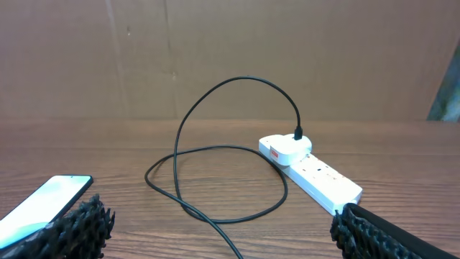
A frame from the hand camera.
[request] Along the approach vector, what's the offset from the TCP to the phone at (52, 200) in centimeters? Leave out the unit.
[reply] 20.2
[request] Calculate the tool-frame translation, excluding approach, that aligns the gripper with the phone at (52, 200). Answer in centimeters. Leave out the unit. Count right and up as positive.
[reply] (-27.0, -17.5)
